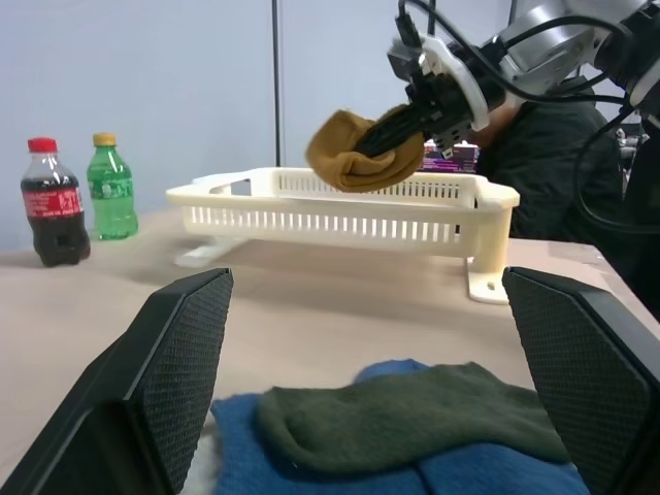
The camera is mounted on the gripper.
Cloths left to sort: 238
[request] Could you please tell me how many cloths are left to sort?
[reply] There are 238 cloths left to sort.
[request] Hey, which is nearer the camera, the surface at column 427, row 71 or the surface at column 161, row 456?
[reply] the surface at column 161, row 456
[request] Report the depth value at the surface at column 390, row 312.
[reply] 37.8 cm
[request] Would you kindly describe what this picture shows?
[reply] The picture shows a tabletop scene in which a robot arm holds a piece of fabric over a slatted plastic container, with more fabric lying in the foreground and drinks standing off to one side.
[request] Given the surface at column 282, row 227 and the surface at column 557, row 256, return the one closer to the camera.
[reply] the surface at column 282, row 227
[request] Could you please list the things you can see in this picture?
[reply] I can see two soda bottles, a cream-coloured plastic basket, some folded or crumpled cloths, a robot arm holding a brown cloth, and dark gripper fingers at the edges.
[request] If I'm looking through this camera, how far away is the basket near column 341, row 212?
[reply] 37.7 cm
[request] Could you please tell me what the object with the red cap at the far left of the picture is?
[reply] It is a plastic bottle of dark soda with a red label.
